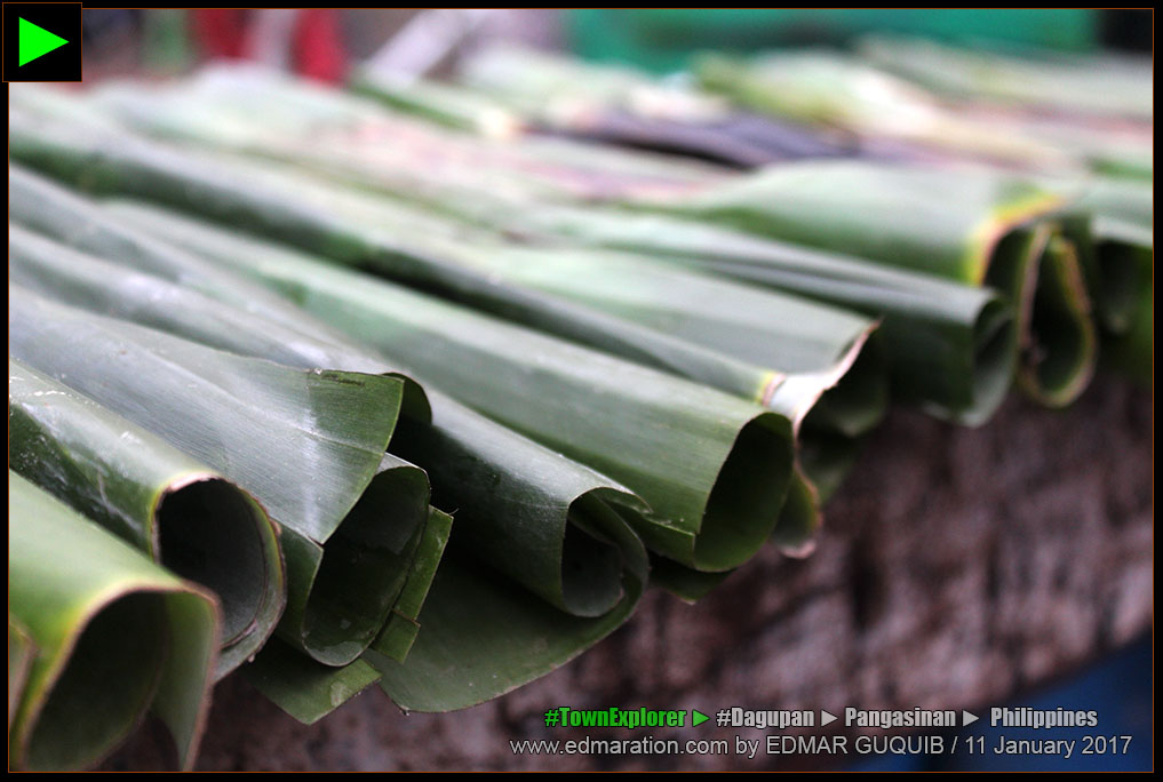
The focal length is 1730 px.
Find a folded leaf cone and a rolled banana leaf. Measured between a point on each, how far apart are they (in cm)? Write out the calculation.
Folded leaf cone: at (150, 501), depth ≈ 78.5 cm
Rolled banana leaf: at (359, 244), depth ≈ 98.8 cm
Gap in the image plane ≈ 15.1 cm
Depth gap = 98.8 - 78.5 = 20.3 cm
Total distance = √(gap in the image plane² + depth gap²) = √(15.1² + 20.3²) = 25.3 cm
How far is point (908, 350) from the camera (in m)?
0.946
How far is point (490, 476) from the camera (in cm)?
84.6
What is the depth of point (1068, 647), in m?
1.164
